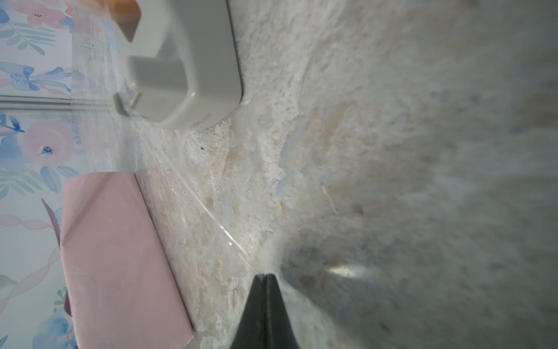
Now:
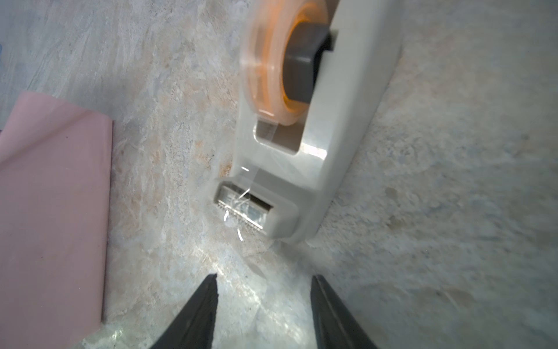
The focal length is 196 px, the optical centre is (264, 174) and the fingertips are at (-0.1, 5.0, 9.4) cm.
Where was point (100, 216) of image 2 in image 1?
[153, 244]
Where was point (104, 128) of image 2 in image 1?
[128, 180]
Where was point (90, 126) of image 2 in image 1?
[117, 183]
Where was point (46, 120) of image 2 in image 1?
[84, 192]
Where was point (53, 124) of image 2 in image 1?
[89, 192]
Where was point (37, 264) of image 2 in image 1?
[118, 294]
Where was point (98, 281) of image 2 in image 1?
[174, 294]
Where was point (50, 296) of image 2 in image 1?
[137, 316]
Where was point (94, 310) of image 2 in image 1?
[181, 319]
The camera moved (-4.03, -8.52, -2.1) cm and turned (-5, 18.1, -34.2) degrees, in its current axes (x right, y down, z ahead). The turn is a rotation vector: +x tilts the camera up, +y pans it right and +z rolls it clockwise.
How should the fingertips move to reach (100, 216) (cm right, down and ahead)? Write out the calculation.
Same point in image 1: (153, 244)
Lens distortion: small
With the camera's turn undone = (153, 244) rotated by (5, -18.1, 34.2) degrees = (31, 127)
Shift in y = 127 - 216 = -89 px
Pixels from centre = 127 - 174 = -47 px
Depth = (focal length × move down - pixels from centre × move ahead) / shift = (196 × (-8.52) - (-47) × (-2.1)) / (-89) = (-1669.92 - 98.7) / (-89) = -1768.62 / (-89) = 19.9 cm
Right of the camera ≈ -16.6 cm
Down from the camera ≈ 4.0 cm
From the fingertips = (right, down, depth) - fingertips = (-16.6, 4.0, 19.9) - (-0.1, 5.0, 9.4) = (-16.5, -1.0, 10.5) cm
Between the fingers? no
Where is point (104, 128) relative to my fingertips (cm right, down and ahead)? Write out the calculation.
Same point in image 1: (128, 180)
Lens distortion: small
With the camera's turn undone = (128, 180) rotated by (5, -18.1, 34.2) degrees = (42, 34)
Shift in y = 34 - 128 = -94 px
Pixels from centre = 34 - 174 = -140 px
Depth = (focal length × move down - pixels from centre × move ahead) / shift = (196 × (-8.52) - (-140) × (-2.1)) / (-94) = (-1669.92 - 294) / (-94) = -1963.92 / (-94) = 20.9 cm
Right of the camera ≈ -17.0 cm
Down from the camera ≈ -4.6 cm
From the fingertips = (right, down, depth) - fingertips = (-17.0, -4.6, 20.9) - (-0.1, 5.0, 9.4) = (-16.9, -9.6, 11.5) cm
Between the fingers? no
